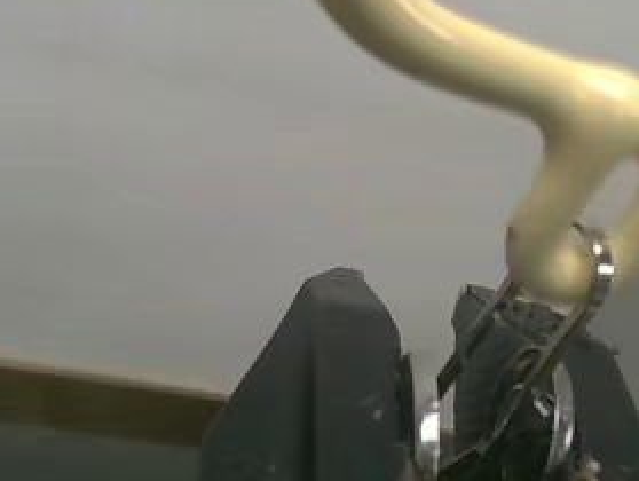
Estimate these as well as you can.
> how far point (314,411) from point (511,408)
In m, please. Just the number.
0.019
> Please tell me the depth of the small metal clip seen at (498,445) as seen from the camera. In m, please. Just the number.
0.076
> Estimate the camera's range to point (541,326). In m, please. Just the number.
0.084
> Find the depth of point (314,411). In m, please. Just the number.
0.072
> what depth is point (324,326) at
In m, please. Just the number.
0.080
